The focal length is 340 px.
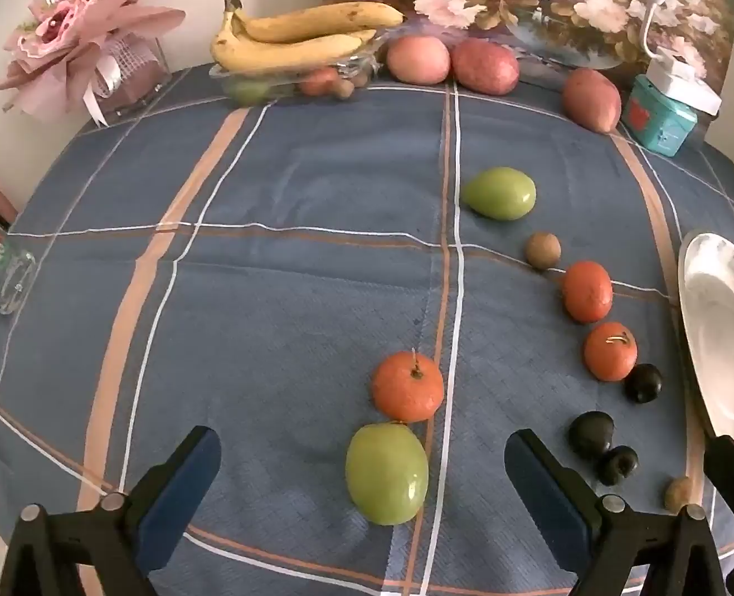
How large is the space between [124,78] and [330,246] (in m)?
0.458

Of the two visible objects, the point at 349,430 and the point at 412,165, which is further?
the point at 412,165

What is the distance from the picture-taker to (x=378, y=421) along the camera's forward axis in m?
0.171

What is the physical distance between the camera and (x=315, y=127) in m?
0.294

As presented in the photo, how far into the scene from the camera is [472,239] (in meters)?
0.223

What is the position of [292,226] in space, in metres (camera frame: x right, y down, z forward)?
(-0.052, -0.051, 0.235)

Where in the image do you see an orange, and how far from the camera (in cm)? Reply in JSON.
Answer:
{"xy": [408, 386], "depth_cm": 15.5}

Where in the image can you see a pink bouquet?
(76,42)

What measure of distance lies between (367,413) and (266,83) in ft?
1.106

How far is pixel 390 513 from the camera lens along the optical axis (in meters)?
0.127

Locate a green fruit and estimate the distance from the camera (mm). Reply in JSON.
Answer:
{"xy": [386, 474], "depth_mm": 130}

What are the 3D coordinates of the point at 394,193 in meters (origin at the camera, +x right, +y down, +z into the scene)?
(0.021, -0.078, 0.245)

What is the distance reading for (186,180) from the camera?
10.81 inches

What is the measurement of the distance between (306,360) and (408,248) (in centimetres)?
9.6

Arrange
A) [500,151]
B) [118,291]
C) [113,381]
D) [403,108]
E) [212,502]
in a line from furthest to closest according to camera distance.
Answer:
[403,108] → [500,151] → [118,291] → [113,381] → [212,502]

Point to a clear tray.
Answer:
[281,79]

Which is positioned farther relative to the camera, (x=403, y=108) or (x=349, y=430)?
(x=403, y=108)

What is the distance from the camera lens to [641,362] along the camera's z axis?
0.175 metres

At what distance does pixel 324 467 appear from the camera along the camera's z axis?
160 mm

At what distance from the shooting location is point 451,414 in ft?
0.560

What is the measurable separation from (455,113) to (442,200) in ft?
0.420
